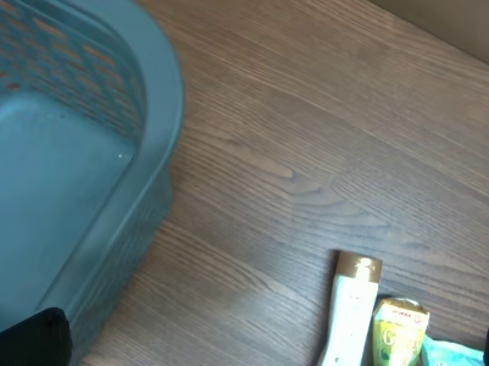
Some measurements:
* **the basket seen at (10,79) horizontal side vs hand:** Left.
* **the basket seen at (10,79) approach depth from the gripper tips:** 34.8 centimeters.
